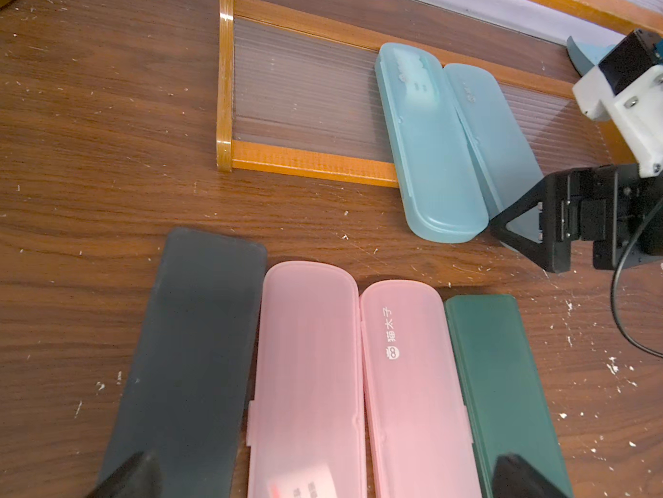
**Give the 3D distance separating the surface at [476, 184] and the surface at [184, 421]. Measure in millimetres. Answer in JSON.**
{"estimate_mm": 297}

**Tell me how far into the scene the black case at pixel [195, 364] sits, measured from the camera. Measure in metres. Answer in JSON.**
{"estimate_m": 0.195}

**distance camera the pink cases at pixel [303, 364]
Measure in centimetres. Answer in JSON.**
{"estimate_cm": 22.0}

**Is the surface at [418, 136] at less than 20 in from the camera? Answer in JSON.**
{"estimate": true}

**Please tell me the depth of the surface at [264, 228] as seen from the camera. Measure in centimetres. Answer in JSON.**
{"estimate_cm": 27.7}

